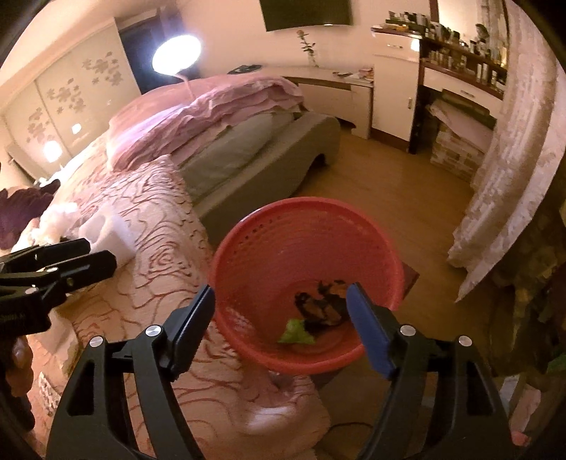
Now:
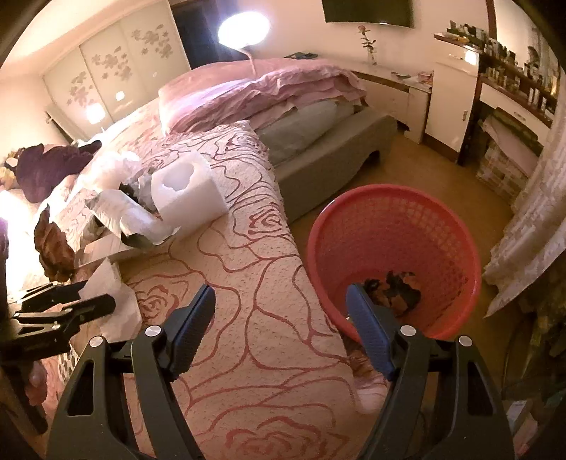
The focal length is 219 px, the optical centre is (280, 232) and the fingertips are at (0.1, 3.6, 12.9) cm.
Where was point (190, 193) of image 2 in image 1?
[100, 245]
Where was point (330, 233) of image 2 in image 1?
[239, 256]
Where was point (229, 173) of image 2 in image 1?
[141, 216]
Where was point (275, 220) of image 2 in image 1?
[167, 259]
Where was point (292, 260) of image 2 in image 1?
[178, 295]
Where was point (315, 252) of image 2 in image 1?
[217, 279]
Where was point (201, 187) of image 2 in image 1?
[107, 239]
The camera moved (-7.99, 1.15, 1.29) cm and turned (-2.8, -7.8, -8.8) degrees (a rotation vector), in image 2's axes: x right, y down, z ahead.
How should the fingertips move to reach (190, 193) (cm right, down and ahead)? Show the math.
Match in image 1: (100, 245)
Lens distortion: too large to triangulate
Depth by eye ≈ 17.4 cm
Right of the camera ≈ -7.7 cm
Down from the camera ≈ -3.4 cm
From the fingertips = (right, down, depth) - fingertips = (-7.7, -3.4, 17.4) - (0.1, 3.6, 12.9) = (-7.8, -7.0, 4.5) cm
Between the fingers? no
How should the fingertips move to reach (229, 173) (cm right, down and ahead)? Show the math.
Match in image 1: (141, 216)
Lens distortion: too large to triangulate
Depth by eye ≈ 24.7 cm
Right of the camera ≈ -6.1 cm
Down from the camera ≈ -7.0 cm
From the fingertips = (right, down, depth) - fingertips = (-6.1, -7.0, 24.7) - (0.1, 3.6, 12.9) = (-6.2, -10.6, 11.8) cm
Between the fingers? no
